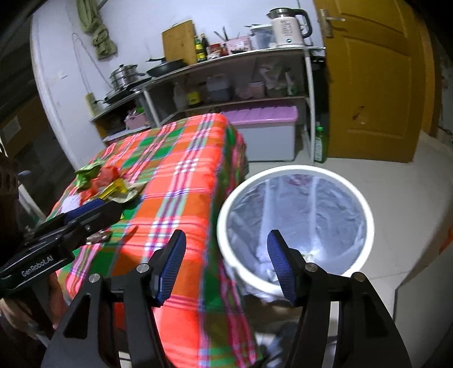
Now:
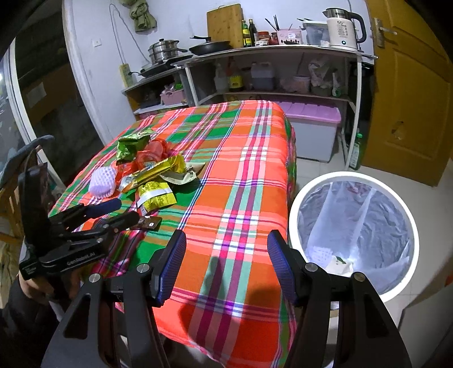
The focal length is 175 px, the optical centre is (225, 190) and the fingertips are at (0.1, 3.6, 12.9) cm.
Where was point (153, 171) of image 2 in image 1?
[104, 194]
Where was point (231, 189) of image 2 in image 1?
[162, 200]
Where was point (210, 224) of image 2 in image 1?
[143, 231]
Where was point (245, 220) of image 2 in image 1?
[169, 224]
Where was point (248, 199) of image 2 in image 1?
[174, 207]
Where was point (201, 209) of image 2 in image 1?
[138, 220]
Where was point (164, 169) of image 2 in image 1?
[111, 191]
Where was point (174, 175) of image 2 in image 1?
[121, 195]
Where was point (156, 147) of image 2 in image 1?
[106, 174]
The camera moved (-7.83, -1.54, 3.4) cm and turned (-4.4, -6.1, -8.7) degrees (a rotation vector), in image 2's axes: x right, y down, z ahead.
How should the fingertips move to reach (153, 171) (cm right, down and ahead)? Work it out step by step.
Same point in image 1: (104, 194)
Lens distortion: too large to triangulate
Depth: about 23.7 cm
Right of the camera: about -10.4 cm
Down from the camera: about -2.7 cm
From the fingertips = (right, down, depth) - fingertips = (-10.4, -2.7, 23.7) - (0.1, 3.6, 12.9) = (-10.5, -6.3, 10.8) cm
Between the fingers? no
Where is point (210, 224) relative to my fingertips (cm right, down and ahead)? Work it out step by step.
Same point in image 1: (143, 231)
Lens distortion: too large to triangulate
Depth: about 20.1 cm
Right of the camera = (x - centre x) * depth / focal length = (210 - 225) * 20.1 / 175 = -1.7 cm
Down from the camera = (y - centre y) * depth / focal length = (224 - 190) * 20.1 / 175 = 3.9 cm
From the fingertips = (right, down, depth) - fingertips = (-1.7, 3.9, 20.1) - (0.1, 3.6, 12.9) = (-1.8, 0.3, 7.2) cm
Between the fingers? no
